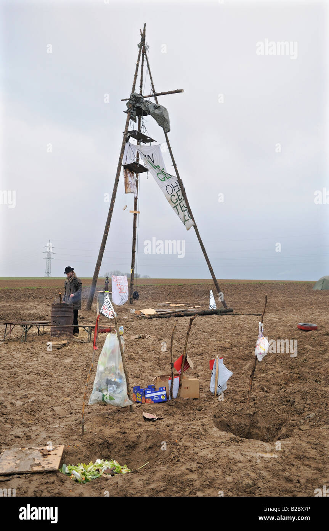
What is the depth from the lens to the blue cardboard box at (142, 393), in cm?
532.0
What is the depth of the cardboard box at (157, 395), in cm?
528.9
